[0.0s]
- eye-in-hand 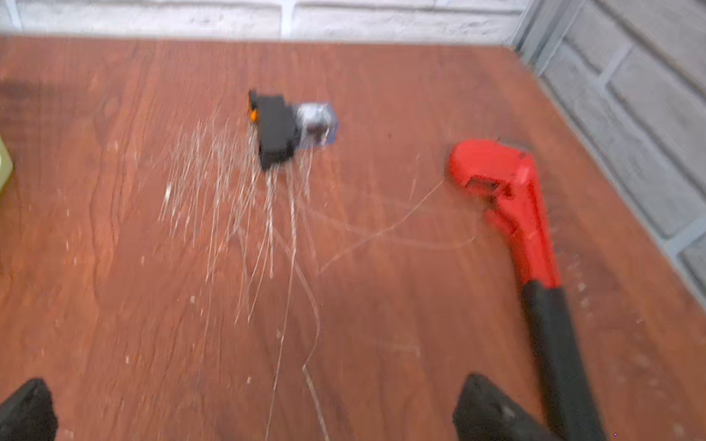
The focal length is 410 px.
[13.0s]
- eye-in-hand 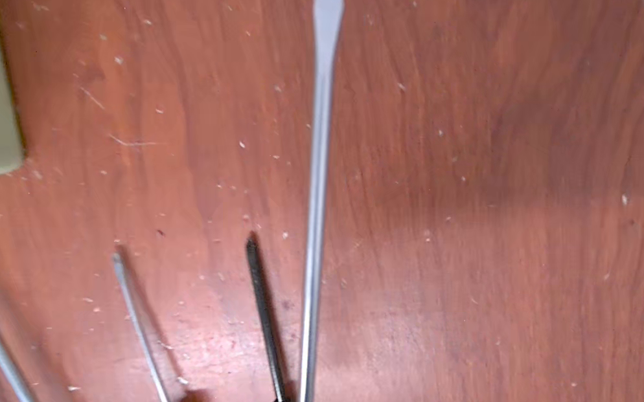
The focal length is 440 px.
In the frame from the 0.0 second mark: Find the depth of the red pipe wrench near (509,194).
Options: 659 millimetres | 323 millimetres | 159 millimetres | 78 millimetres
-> 323 millimetres
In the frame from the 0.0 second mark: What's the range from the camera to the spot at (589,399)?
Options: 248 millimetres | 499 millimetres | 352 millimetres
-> 248 millimetres
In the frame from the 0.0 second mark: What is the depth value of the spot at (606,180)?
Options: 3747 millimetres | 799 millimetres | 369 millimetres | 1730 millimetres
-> 369 millimetres
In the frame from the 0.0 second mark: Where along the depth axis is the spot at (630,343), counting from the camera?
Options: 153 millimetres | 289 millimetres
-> 289 millimetres
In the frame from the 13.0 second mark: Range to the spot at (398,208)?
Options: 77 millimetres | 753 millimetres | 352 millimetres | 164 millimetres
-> 164 millimetres
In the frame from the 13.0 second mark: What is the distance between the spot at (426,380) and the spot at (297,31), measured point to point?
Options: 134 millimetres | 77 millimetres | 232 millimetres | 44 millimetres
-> 134 millimetres
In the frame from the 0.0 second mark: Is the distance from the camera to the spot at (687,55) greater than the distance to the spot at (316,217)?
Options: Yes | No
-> Yes
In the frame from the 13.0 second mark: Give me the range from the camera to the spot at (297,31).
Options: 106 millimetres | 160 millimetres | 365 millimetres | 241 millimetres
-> 160 millimetres
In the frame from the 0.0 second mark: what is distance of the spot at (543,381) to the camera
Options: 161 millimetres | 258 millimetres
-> 258 millimetres
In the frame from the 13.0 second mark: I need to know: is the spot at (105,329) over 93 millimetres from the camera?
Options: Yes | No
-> Yes
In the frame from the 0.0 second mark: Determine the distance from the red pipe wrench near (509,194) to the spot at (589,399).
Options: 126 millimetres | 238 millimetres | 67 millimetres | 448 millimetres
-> 126 millimetres
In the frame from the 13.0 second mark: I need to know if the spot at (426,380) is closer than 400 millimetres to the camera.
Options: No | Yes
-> Yes
